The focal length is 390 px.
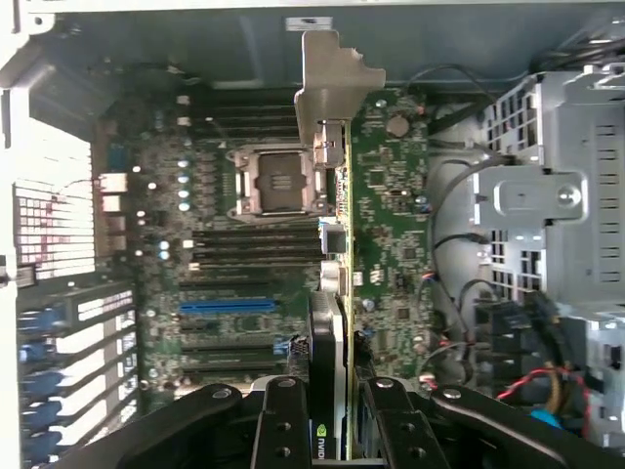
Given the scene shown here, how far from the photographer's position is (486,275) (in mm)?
386

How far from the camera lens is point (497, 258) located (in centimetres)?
36.9

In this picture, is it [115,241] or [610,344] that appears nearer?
[610,344]

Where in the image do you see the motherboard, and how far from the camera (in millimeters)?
[391,194], 366 millimeters

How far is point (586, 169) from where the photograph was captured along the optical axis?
0.295 meters

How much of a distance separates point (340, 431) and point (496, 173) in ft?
0.789

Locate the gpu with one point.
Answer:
[338,322]

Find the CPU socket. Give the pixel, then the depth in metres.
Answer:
[275, 181], 0.368 metres

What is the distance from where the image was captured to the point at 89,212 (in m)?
0.326

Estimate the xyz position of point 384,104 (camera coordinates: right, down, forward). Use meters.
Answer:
(0.070, -0.130, 0.370)

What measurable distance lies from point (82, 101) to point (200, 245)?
0.150 meters

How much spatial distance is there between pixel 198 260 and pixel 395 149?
0.215m

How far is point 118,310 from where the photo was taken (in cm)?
33.3

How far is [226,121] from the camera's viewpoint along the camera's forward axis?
36.7 cm

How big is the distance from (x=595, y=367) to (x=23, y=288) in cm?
39.9

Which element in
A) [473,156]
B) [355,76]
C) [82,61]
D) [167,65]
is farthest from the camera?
[473,156]

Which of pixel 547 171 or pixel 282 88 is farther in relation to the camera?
pixel 282 88

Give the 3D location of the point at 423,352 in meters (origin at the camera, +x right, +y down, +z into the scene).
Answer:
(0.108, 0.110, 0.372)

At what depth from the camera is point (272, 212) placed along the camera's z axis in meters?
0.367

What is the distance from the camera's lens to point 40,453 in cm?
24.8
